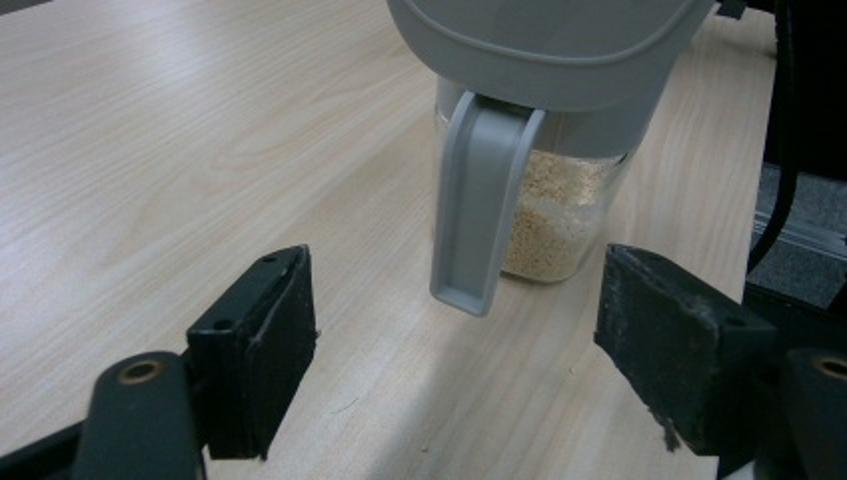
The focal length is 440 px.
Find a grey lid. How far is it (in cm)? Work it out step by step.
Pixel: (560, 55)
Opposite edges: (418, 56), (676, 56)
Span in pixels = 676 - 418 = 258 px
Real span ≈ 6.0 cm
Depth = focal length · real span / span in pixels = 440 · 6.0 / 258 = 10.2 cm
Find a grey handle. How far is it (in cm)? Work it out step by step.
Pixel: (496, 127)
Opposite edges: (439, 193), (512, 214)
Span in pixels = √((512 - 439)² + (214 - 193)²) = 76 px
Real span ≈ 2.1 cm
Depth = focal length · real span / span in pixels = 440 · 2.1 / 76 = 12.2 cm
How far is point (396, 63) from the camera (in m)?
0.325
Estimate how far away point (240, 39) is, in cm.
35.2
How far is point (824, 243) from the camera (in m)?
1.003
